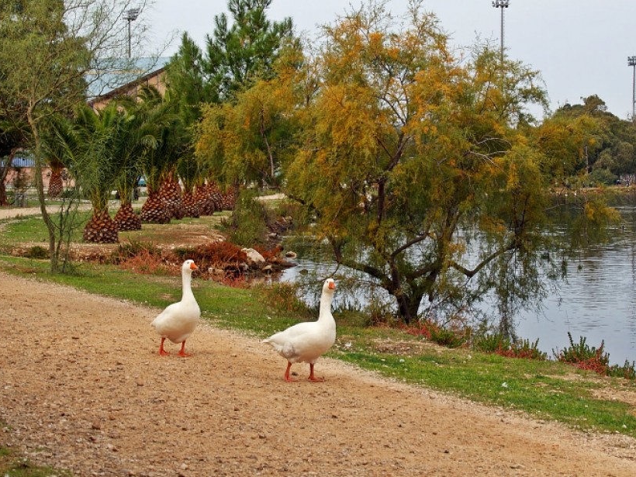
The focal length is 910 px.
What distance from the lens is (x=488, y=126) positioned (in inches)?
937

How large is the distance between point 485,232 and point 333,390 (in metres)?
14.5

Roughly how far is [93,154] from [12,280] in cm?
353

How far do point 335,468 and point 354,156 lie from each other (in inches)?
537

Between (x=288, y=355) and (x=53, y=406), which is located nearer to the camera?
(x=53, y=406)

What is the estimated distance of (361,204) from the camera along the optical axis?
903 inches

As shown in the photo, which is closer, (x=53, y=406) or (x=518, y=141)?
(x=53, y=406)

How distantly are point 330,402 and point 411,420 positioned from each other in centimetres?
103

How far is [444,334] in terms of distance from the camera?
18.9 metres

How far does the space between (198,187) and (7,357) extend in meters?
43.0

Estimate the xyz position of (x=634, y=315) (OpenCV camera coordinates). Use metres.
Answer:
(9.72, 2.36, 27.93)

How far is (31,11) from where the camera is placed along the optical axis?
21.7 metres

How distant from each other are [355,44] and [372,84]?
1065 mm

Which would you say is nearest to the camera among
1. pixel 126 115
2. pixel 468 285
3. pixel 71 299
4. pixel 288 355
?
pixel 288 355

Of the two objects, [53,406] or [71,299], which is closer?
[53,406]

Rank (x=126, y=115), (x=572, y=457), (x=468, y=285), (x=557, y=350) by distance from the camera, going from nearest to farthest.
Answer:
(x=572, y=457), (x=557, y=350), (x=468, y=285), (x=126, y=115)

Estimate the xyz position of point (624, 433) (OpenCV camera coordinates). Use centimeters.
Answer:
(375, 238, 1111)

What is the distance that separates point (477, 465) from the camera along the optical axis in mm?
8870

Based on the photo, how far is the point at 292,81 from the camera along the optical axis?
23668mm

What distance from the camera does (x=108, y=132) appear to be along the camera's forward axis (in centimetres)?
2789

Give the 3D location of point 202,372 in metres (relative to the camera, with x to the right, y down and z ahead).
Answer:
(-1.52, 1.77, 11.94)

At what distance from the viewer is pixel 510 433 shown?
34.6 feet

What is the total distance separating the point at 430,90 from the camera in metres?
21.7
